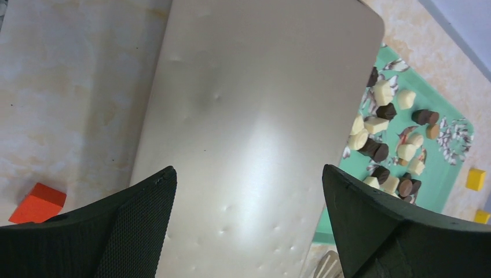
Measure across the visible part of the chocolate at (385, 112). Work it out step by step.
Actual size ≈ 2.8 cm
Opposite edges: (377, 116), (395, 109)
Size in pixels = sqrt((395 - 377)^2 + (116 - 109)^2) = 19 px
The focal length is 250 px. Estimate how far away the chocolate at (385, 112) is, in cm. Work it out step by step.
Depth = focal length * actual size / size in pixels = 250 * 2.8 / 19 = 36.8 cm
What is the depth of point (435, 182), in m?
0.552
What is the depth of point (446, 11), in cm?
42.6
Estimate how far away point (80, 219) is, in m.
0.071
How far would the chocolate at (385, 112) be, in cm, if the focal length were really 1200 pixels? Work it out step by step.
Depth = focal length * actual size / size in pixels = 1200 * 2.8 / 19 = 176.8 cm
